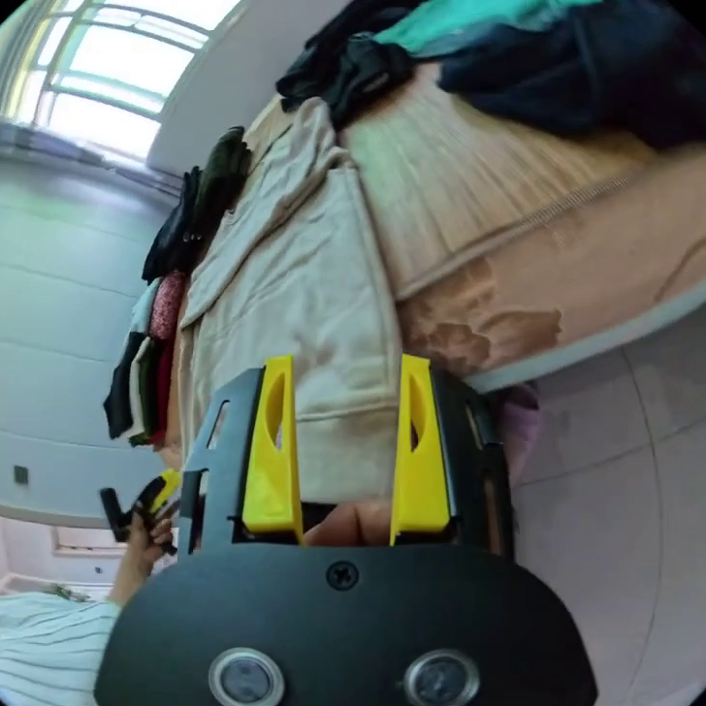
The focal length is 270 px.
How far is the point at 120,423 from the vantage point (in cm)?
81.3

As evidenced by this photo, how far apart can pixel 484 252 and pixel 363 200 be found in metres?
0.17

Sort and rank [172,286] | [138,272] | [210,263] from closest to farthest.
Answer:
[210,263] → [172,286] → [138,272]

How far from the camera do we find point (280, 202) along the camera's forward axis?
406 mm

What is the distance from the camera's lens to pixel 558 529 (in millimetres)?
457

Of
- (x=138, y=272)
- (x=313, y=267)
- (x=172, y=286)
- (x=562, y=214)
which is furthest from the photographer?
(x=138, y=272)

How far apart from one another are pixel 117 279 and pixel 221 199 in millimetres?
1697

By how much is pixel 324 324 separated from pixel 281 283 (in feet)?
0.43

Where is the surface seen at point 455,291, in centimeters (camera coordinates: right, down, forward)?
(8.5, -5.2, 21.4)

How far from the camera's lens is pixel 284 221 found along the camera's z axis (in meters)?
0.42

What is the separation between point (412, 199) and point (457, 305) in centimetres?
12.3

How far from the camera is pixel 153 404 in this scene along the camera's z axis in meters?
0.87

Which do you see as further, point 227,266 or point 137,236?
point 137,236

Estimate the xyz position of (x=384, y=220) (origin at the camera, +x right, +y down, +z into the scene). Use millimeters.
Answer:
(34, -143, 273)

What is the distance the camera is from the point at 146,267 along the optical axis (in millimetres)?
1108

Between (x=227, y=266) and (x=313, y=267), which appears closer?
(x=313, y=267)

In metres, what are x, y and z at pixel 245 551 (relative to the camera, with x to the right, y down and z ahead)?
(-0.023, 0.042, 0.045)

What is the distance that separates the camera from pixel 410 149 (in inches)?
10.68

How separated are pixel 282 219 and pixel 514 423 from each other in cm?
65.7

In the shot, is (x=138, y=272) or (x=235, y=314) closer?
(x=235, y=314)

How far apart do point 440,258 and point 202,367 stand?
0.49 meters

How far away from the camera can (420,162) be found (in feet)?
0.83

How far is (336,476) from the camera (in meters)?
0.20
